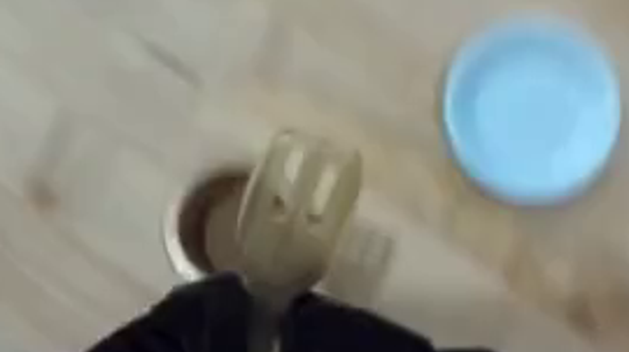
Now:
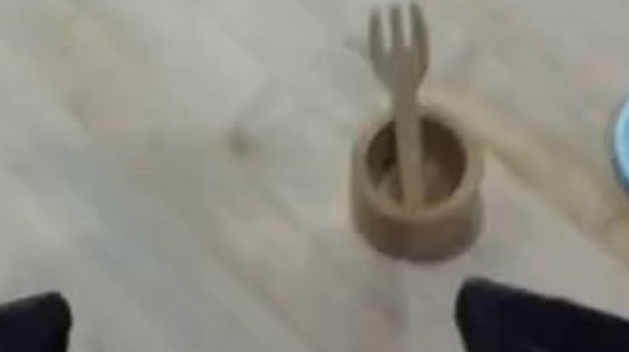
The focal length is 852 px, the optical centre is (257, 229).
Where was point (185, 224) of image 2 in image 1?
[6, 303]
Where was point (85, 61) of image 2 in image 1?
out of view
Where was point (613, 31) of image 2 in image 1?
out of view
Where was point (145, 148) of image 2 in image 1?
out of view
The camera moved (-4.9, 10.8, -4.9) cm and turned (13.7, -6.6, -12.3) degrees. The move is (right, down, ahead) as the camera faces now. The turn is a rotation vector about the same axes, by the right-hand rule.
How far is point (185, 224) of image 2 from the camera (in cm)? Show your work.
Match in image 1: (6, 303)
Lens distortion: small
Corrected for the turn = (6, 303) rotated by (-13.7, 6.6, 12.3) degrees = (69, 463)
Disparity in y = 463 - 224 = 239 px
Pixels from centre = 463 - 229 = 234 px
Depth = (focal length * move down - pixels from centre * move ahead) / disparity = (852 * 10.8 - 234 * (-4.9)) / 239 = (9201.6 - (-1146.6)) / 239 = 10348.2 / 239 = 43.3 cm
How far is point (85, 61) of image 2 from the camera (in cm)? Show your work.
Match in image 1: out of view, so can't triangulate
Depth by eye: about 47.1 cm
